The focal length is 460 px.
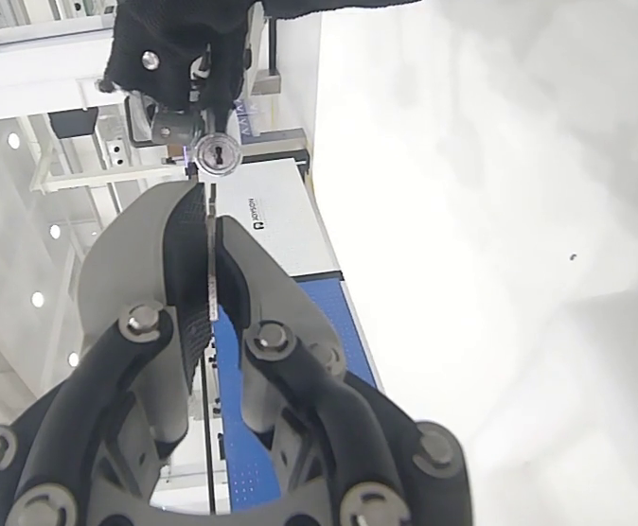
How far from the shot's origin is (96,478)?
66 mm

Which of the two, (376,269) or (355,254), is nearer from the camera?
(376,269)

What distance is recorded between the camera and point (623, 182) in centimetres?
21.7

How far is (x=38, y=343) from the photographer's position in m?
5.988

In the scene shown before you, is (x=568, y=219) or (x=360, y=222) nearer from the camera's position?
(x=568, y=219)

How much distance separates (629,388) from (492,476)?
0.122m

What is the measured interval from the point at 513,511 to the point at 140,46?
11.84 inches

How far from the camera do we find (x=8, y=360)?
5372 millimetres

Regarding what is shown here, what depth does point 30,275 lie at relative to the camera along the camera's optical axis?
578.5 centimetres

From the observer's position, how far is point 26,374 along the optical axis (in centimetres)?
571.1

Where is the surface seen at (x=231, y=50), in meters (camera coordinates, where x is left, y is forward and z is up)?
(0.032, 0.165, 0.081)

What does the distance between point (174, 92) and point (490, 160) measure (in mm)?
217

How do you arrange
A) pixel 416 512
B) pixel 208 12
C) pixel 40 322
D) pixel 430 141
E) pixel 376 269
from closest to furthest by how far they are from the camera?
1. pixel 416 512
2. pixel 208 12
3. pixel 430 141
4. pixel 376 269
5. pixel 40 322

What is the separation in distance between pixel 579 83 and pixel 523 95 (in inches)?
1.61

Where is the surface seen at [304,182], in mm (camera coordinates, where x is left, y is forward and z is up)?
(121, 4074, 716)

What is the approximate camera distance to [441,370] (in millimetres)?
425

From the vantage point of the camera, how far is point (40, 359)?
604.1 cm

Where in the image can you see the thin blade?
(211,275)
